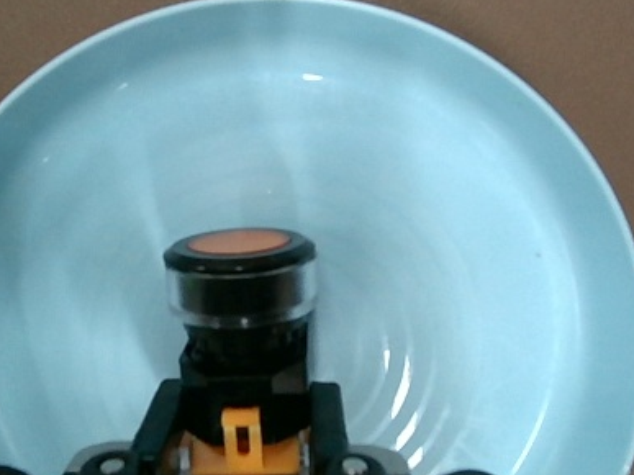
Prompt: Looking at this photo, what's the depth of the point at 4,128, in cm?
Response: Approx. 14.4 cm

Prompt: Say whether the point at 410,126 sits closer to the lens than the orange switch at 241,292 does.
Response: No

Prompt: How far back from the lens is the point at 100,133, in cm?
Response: Approx. 15.6 cm

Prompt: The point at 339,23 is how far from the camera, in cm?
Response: Approx. 14.7 cm

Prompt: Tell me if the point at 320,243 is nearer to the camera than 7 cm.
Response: No

